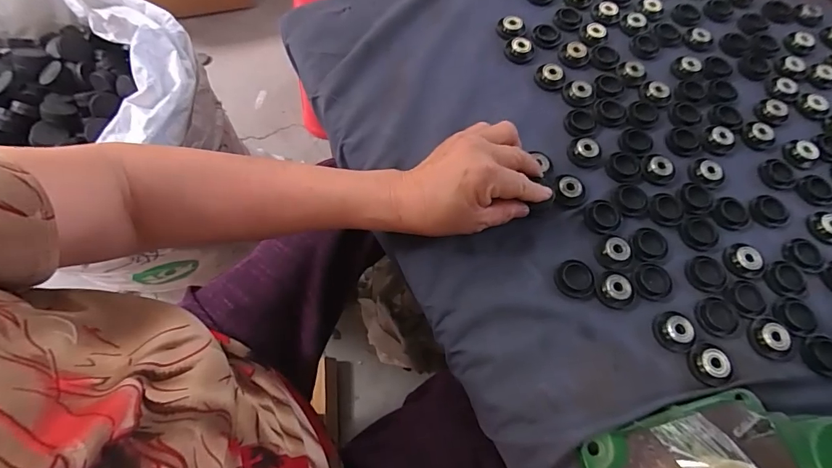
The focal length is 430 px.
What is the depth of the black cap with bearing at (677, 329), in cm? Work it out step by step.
Edge pixels: (654, 332), (695, 332)
Physical size ≈ 3.4 cm
Apparent size = 695 - 654 = 41 px
Distance from the camera = focal length · physical size / apparent size = 430 · 3.4 / 41 = 35.7 cm
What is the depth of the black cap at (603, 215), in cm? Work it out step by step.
Edge pixels: (584, 217), (620, 217)
Physical size ≈ 3.3 cm
Apparent size = 620 - 584 = 36 px
Distance from the camera = focal length · physical size / apparent size = 430 · 3.3 / 36 = 39.4 cm
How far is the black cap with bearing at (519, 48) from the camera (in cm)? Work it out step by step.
Edge pixels: (504, 50), (534, 50)
Physical size ≈ 3.3 cm
Apparent size = 534 - 504 = 30 px
Distance from the camera = focal length · physical size / apparent size = 430 · 3.3 / 30 = 47.3 cm
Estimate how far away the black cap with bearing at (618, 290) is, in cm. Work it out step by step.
Edge pixels: (597, 293), (635, 293)
Physical size ≈ 3.2 cm
Apparent size = 635 - 597 = 38 px
Distance from the camera = focal length · physical size / apparent size = 430 · 3.2 / 38 = 36.2 cm
